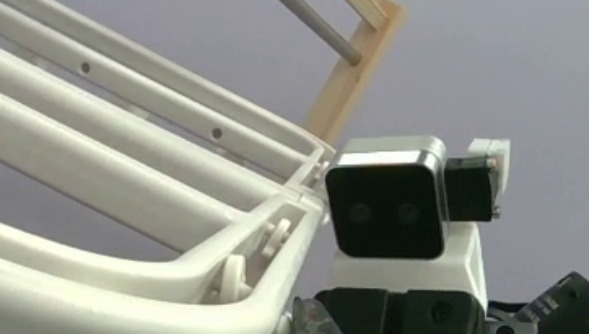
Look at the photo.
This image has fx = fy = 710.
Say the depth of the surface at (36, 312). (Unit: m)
0.079
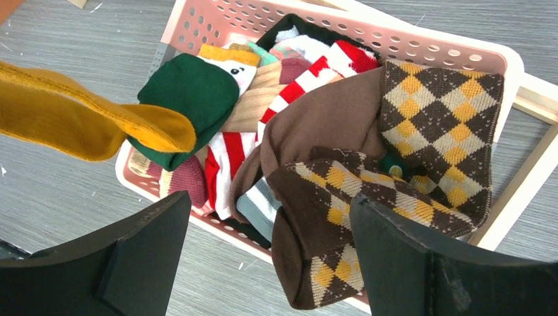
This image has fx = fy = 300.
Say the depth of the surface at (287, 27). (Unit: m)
0.280
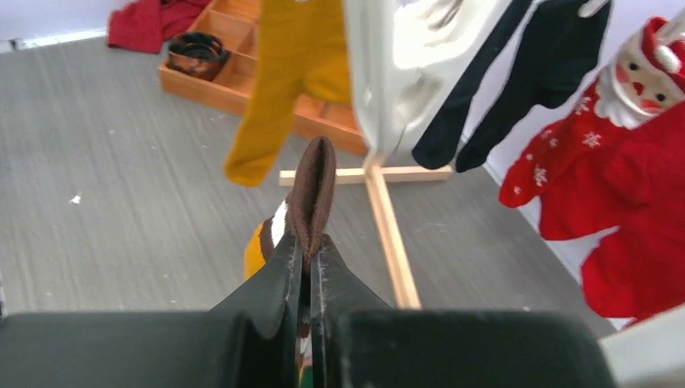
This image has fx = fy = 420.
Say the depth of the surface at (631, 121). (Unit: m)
0.393
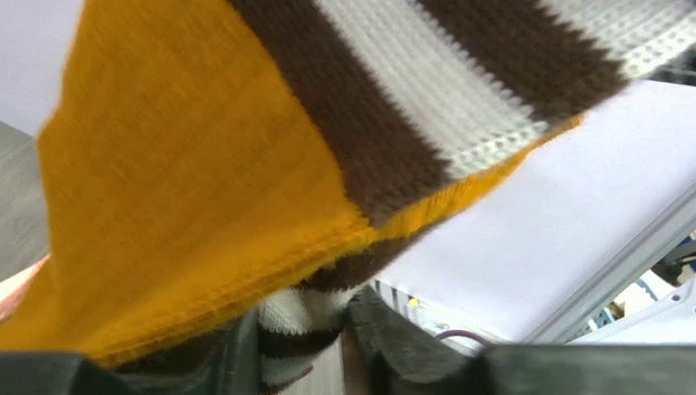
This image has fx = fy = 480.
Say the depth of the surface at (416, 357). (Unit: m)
0.077
